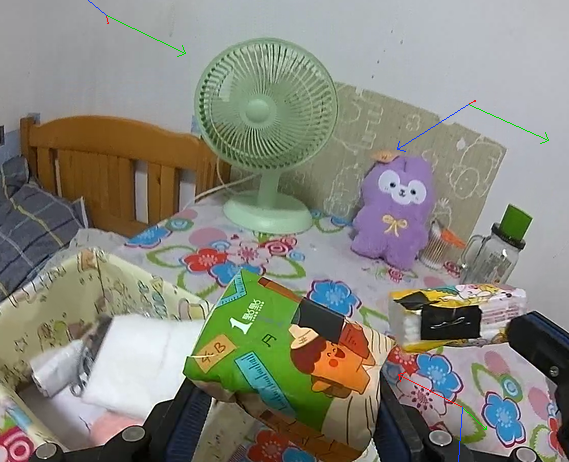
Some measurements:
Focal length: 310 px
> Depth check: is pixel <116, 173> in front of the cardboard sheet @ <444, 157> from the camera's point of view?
nope
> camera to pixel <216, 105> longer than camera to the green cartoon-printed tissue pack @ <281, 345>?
yep
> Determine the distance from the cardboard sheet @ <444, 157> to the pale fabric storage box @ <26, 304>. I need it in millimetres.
The straight-line distance between the cardboard sheet @ <444, 157> and the pale fabric storage box @ <26, 304> is 687 millimeters.
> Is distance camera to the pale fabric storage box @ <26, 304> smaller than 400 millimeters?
yep
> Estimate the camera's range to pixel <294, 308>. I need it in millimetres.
Pixel <294, 308> has a depth from the camera of 111 millimeters.
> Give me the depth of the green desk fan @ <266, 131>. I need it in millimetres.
The estimated depth of the green desk fan @ <266, 131> from the camera is 440 millimeters.
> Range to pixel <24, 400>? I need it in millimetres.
Pixel <24, 400> lies at roughly 176 millimeters from the camera.
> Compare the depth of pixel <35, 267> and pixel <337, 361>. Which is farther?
As for pixel <35, 267> and pixel <337, 361>, the farther away is pixel <35, 267>.
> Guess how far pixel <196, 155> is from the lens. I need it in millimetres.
In this image, the depth of pixel <196, 155> is roughly 706 millimeters.
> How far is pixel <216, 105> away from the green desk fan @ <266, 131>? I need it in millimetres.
From pixel <216, 105> to the green desk fan @ <266, 131> it is 90 millimeters.
